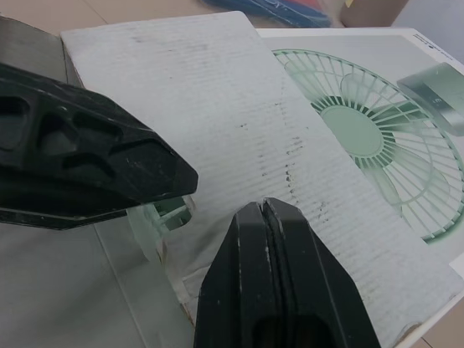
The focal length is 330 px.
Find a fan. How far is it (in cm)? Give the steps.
Location: (394, 140)
Endpoints: (319, 53), (459, 218)
Apparent span = sqrt((459 - 319)^2 + (218 - 53)^2) = 216 px
True span ≈ 10.4 cm
Distance from the camera = focal length * true span / apparent span = 330 * 10.4 / 216 = 15.9 cm
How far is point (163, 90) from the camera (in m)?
0.121
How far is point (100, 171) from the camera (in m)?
0.070
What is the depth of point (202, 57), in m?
0.136
